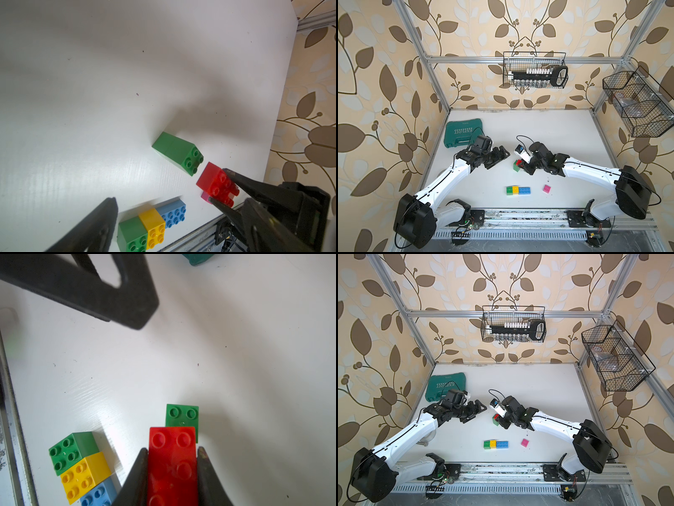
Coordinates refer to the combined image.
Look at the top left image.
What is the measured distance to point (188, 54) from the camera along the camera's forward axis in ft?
0.792

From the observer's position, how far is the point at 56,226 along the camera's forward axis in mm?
177

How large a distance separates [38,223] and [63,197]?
0.031 meters

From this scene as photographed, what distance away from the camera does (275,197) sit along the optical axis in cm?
15.7

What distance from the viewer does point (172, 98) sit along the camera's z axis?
238mm

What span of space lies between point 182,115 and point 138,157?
104mm

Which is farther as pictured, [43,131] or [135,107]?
[135,107]

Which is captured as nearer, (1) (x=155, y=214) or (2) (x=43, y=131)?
(2) (x=43, y=131)

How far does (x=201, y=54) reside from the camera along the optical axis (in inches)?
10.25

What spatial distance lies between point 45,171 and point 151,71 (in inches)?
6.59

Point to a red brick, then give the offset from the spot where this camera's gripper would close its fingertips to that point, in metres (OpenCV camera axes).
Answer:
[215, 185], offset (0.053, 0.021, 0.080)

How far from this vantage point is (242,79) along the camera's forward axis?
357mm

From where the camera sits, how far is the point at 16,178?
0.151 m

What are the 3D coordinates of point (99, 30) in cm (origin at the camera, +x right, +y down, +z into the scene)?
(-7.7, -10.2, 16.7)

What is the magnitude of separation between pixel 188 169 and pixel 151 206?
0.402 feet

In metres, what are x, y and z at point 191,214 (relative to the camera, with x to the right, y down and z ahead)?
(0.058, 0.194, 0.327)

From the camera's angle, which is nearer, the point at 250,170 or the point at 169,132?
the point at 169,132

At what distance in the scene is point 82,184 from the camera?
0.606 ft
